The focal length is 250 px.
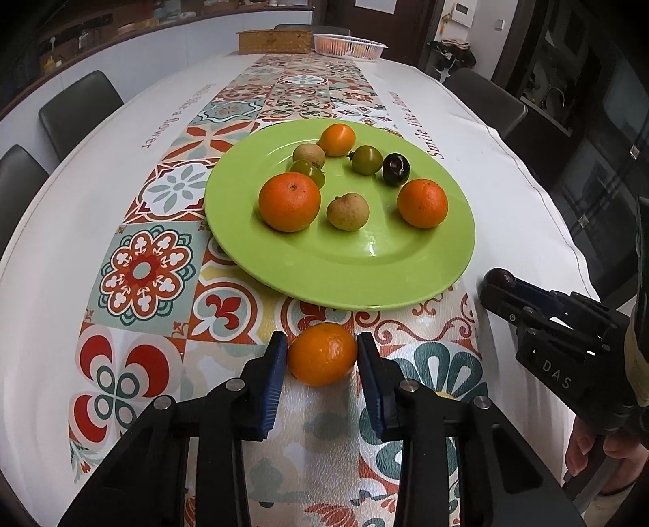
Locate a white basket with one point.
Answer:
(349, 46)

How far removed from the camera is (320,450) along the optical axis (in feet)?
0.351

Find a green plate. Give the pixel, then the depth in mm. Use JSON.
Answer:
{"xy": [406, 280], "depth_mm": 145}

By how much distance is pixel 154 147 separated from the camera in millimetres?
231

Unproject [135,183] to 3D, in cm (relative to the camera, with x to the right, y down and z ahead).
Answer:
(-19.6, -9.7, 19.5)

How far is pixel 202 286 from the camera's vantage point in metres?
0.147

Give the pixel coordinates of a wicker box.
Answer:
(274, 41)

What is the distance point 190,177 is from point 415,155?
22.5 centimetres

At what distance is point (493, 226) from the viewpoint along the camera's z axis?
0.702 feet

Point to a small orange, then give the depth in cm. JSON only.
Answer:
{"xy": [323, 354], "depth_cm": 10.8}

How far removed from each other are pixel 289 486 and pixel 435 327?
131 mm

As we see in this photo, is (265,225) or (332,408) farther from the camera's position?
(265,225)

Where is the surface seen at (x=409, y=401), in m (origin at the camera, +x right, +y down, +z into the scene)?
(0.029, 0.042, 0.072)

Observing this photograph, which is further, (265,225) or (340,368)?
(265,225)

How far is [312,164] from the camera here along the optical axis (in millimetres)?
178

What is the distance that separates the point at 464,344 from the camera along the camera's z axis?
145mm

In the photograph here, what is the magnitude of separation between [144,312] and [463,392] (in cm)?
21.4

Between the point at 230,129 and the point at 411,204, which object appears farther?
the point at 230,129

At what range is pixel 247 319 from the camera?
0.140 meters

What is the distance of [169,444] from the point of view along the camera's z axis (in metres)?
0.051

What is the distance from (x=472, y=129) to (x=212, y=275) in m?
0.530
